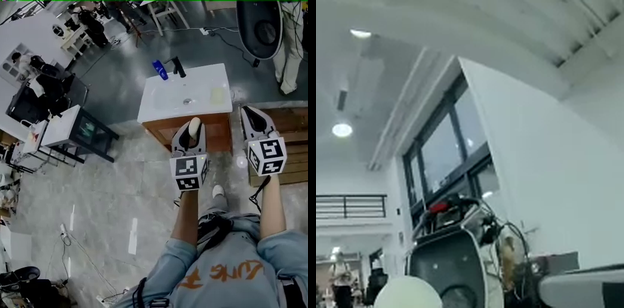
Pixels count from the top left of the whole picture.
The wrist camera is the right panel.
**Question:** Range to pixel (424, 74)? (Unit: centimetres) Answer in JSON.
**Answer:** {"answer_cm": 501.5}

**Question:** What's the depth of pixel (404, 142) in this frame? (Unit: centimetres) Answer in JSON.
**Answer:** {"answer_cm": 624.9}

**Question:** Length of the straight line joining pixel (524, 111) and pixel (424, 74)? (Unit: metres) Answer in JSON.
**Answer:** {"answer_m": 2.747}

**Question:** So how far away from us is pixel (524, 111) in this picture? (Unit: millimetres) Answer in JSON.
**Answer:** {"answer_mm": 3136}

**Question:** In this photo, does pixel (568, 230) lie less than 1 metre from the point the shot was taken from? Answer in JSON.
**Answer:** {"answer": false}

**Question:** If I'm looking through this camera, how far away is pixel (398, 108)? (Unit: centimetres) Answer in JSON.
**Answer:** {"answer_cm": 550.0}

